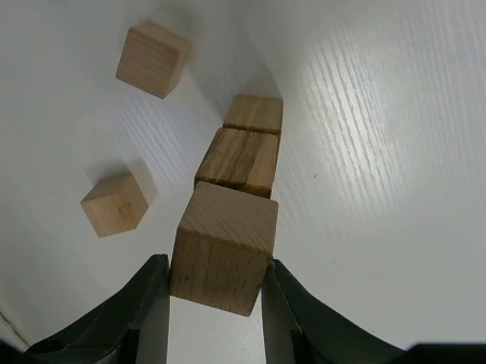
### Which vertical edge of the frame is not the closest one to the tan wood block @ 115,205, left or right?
right

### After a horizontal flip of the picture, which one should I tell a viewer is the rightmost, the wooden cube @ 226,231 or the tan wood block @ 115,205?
the tan wood block

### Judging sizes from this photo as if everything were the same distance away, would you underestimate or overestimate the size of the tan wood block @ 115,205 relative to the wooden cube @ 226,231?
underestimate

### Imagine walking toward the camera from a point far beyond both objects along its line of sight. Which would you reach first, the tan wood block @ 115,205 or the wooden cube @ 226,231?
the tan wood block

